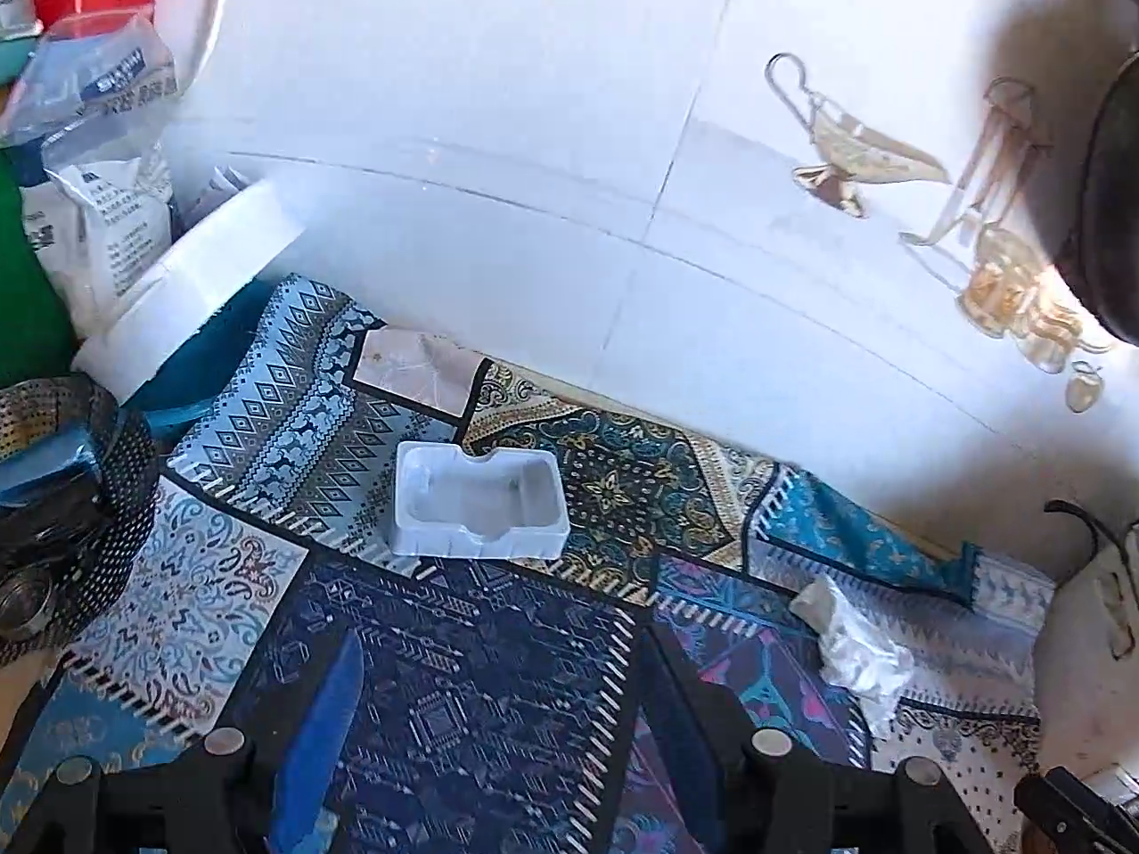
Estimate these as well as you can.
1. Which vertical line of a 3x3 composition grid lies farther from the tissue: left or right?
Left.
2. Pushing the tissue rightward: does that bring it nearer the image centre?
No.
